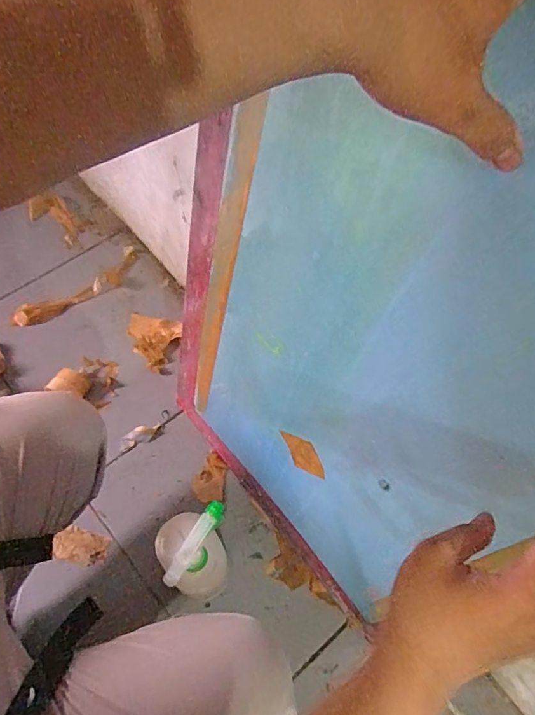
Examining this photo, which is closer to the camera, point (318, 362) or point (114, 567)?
point (318, 362)

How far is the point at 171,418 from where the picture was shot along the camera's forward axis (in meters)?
0.76

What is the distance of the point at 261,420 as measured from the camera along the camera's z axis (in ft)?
1.87

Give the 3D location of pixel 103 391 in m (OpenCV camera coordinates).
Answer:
(-0.280, 0.060, 0.778)

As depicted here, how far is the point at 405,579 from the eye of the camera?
0.26 meters

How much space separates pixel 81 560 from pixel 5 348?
1.297 feet

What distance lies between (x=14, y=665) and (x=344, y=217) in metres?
0.41

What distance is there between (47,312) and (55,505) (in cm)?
48.8

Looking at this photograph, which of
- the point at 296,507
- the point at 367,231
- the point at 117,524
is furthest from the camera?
the point at 117,524

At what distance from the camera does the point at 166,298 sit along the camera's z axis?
2.915 feet

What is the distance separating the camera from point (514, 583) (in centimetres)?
23.0

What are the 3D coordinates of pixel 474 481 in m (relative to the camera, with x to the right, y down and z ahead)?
(0.153, 0.093, 0.348)

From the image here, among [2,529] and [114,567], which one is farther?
[114,567]

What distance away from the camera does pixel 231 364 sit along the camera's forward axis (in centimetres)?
58.2

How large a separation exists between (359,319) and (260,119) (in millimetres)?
165

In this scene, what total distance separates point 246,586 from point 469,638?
484 millimetres

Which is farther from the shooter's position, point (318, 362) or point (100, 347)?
point (100, 347)

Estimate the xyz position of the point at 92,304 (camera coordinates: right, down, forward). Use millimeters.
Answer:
(-330, -97, 873)

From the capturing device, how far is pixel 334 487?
1.655 feet

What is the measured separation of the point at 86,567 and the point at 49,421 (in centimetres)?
29.0

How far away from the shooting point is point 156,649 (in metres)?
0.37

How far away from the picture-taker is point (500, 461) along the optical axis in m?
0.32

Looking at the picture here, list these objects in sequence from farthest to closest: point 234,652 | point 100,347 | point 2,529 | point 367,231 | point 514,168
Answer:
point 100,347 > point 2,529 > point 234,652 > point 367,231 > point 514,168
